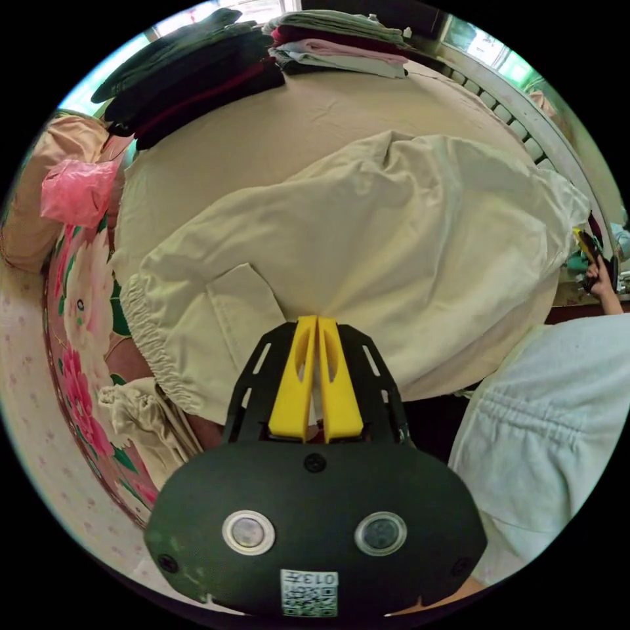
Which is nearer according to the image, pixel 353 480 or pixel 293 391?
pixel 353 480

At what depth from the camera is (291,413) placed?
0.215ft

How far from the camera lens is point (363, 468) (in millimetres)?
43

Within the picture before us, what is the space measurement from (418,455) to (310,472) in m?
0.035

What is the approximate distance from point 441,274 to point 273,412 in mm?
202

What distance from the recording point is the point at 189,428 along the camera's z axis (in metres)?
0.243

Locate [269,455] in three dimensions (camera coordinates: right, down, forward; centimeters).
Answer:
(-1.5, 4.1, 4.6)

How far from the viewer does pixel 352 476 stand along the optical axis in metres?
0.041

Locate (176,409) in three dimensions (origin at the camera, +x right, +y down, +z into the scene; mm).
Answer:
(-241, 153, 238)

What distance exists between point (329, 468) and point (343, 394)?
33 millimetres

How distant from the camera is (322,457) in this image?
0.047 meters

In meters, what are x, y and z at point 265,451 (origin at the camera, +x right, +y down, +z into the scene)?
(-0.016, 0.040, 0.047)

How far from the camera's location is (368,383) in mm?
80

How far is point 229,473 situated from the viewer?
4.0 cm

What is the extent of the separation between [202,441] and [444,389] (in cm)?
39.1

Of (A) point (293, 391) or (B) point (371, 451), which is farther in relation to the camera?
(A) point (293, 391)

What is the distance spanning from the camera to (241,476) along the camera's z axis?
4.0 centimetres

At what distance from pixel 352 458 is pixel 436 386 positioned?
0.615ft

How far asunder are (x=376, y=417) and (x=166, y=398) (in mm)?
333

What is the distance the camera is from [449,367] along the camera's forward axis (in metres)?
0.177
